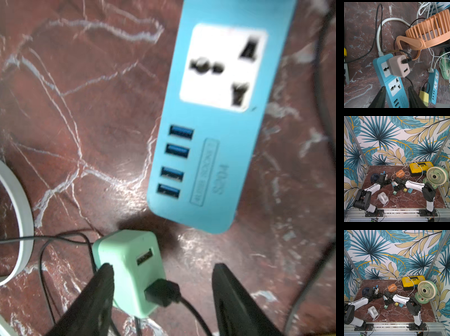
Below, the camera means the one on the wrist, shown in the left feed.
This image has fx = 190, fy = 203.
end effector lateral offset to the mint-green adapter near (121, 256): 0.023 meters left
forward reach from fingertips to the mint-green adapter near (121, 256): 0.010 meters
